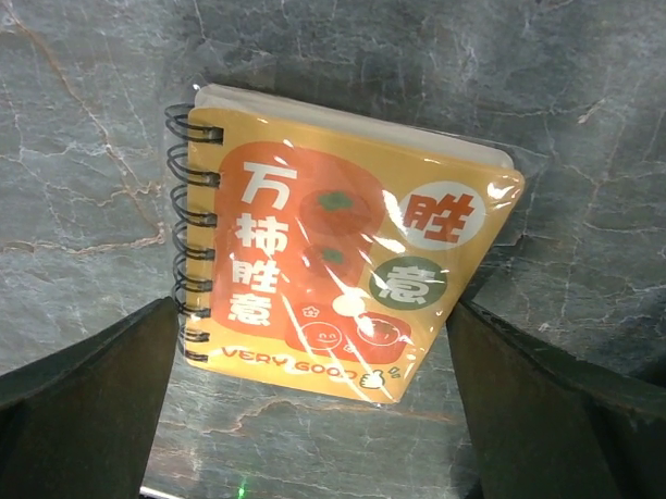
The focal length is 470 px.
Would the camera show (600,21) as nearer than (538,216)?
Yes

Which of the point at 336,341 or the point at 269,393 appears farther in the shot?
the point at 269,393

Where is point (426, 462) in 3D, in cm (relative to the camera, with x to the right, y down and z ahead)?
(4.3, 9.9, 21.9)

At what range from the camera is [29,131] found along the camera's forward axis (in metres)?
0.13

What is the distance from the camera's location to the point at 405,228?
11.8cm

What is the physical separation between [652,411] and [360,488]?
211mm

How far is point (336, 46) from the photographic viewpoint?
0.10m

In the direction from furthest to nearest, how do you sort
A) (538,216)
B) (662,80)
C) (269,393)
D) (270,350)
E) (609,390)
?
(269,393) → (270,350) → (538,216) → (662,80) → (609,390)

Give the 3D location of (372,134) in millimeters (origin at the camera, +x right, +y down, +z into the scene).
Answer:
(9, -26, 107)

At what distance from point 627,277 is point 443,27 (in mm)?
89

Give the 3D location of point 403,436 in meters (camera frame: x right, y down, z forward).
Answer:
(0.031, 0.082, 0.207)

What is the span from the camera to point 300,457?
233mm

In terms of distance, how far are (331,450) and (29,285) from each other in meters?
0.15

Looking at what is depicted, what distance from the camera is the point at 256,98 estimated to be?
106 millimetres

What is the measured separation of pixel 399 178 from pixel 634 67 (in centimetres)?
5.3

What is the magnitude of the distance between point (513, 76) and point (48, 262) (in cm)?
16.0

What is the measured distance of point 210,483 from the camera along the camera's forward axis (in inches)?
10.63

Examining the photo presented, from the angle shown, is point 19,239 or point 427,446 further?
point 427,446

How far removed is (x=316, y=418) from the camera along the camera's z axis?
20.7cm

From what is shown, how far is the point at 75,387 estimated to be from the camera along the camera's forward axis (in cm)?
8.3

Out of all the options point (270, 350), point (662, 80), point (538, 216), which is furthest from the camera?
point (270, 350)

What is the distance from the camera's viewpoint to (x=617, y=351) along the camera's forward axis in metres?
0.15

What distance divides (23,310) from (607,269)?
0.21m
